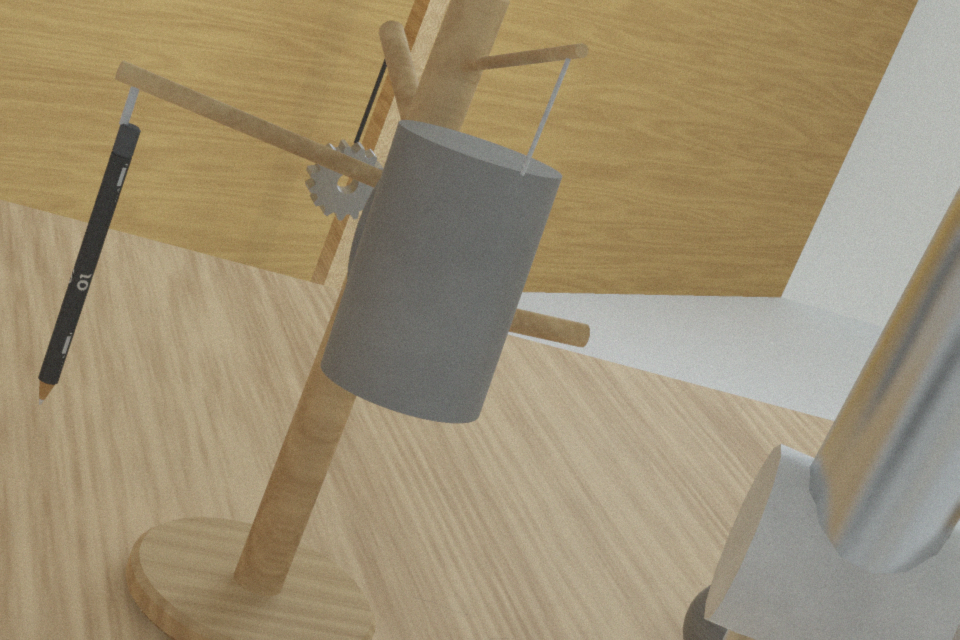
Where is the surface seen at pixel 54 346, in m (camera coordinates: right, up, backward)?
(-0.174, -0.011, -0.694)

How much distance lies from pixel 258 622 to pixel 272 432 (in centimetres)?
23.9

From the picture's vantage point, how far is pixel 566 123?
15.228ft

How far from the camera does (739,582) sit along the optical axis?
629 millimetres

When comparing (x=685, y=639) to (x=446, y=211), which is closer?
(x=446, y=211)

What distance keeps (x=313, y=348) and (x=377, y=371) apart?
1.630 ft

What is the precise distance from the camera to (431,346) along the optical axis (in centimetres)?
62.3

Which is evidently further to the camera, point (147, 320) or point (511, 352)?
point (511, 352)

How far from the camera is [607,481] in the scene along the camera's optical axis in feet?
3.596

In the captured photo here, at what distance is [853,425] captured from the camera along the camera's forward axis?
24.17 inches

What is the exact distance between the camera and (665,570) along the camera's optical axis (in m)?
0.998

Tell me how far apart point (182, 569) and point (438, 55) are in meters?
0.257

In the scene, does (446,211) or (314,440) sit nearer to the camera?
(446,211)

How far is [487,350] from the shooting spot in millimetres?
636

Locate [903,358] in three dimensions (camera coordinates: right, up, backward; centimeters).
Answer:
(14.8, -1.3, -59.2)

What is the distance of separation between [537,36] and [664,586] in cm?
350.8

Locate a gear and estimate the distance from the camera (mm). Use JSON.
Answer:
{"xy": [336, 194], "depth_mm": 790}

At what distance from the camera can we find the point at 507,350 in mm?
1268
